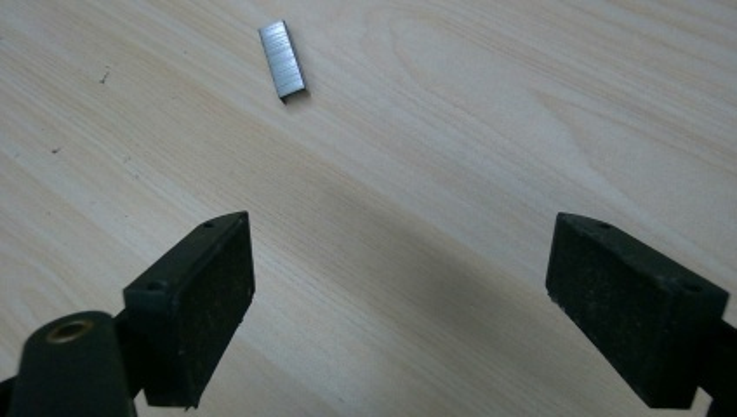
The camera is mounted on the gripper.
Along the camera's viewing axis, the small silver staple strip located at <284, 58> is 16.4 cm out.
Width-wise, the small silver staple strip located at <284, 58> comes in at 1.3 cm.
